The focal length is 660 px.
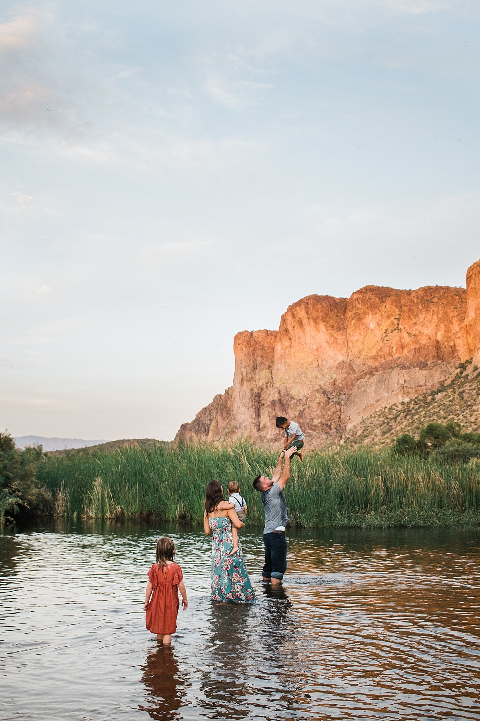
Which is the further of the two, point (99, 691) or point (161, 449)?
point (161, 449)

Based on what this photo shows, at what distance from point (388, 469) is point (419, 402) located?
61.5 m

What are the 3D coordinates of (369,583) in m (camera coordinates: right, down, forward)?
(1.91, 3.27, 9.68)

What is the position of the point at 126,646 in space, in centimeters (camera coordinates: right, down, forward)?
(-113, 284, 655)

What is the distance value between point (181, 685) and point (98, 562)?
7.54m

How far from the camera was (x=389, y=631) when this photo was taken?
693cm

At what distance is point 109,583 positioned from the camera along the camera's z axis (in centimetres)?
1019

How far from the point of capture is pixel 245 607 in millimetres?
8086

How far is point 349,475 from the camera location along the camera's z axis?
1958 cm

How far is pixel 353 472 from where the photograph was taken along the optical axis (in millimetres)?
19688

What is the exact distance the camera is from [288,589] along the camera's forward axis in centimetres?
930

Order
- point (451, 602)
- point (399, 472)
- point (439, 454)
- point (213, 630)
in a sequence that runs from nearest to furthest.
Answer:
point (213, 630)
point (451, 602)
point (399, 472)
point (439, 454)

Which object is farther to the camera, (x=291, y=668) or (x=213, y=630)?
(x=213, y=630)

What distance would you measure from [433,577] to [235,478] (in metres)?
10.2

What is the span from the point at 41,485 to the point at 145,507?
16.8 feet

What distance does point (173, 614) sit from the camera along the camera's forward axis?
20.7ft

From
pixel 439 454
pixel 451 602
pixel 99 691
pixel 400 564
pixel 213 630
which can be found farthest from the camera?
pixel 439 454

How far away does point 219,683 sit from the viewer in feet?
17.5

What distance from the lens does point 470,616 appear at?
761 centimetres

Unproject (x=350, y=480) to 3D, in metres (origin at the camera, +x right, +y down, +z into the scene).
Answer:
(3.25, 3.53, 19.38)

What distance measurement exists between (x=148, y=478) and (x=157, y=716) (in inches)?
657

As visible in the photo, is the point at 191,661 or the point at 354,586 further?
the point at 354,586

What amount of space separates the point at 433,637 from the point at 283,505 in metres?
3.02
